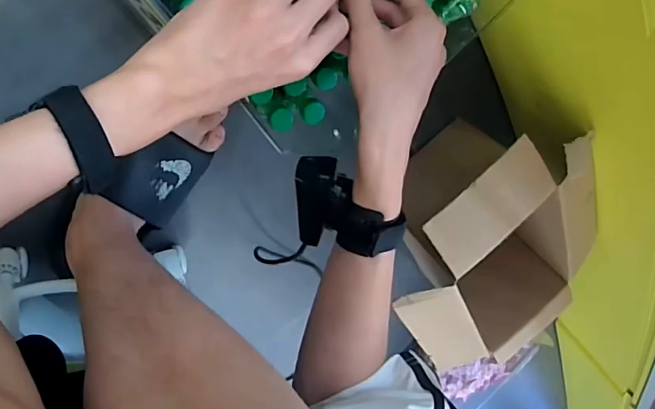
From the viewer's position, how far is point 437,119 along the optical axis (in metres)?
0.66

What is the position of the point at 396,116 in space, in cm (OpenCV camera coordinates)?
(4.9, -6.0, 33.7)

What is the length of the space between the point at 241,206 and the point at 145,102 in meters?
0.32

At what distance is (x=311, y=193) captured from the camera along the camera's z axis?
387 millimetres

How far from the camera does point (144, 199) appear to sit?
1.457 feet

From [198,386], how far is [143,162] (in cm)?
28.3

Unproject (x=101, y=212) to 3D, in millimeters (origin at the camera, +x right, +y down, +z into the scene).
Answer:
(-202, 11, 410)

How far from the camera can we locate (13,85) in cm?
40.4

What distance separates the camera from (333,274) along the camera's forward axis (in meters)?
0.39

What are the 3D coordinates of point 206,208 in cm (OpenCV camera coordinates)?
(-14.8, 0.6, 59.0)

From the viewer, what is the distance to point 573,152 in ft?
1.60

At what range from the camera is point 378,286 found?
0.38 meters

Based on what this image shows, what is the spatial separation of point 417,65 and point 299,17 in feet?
0.32

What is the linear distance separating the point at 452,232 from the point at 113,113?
358 millimetres

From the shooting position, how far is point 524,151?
498 millimetres

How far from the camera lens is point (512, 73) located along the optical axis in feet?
1.87

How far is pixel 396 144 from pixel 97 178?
20.0 centimetres

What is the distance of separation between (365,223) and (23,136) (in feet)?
0.77
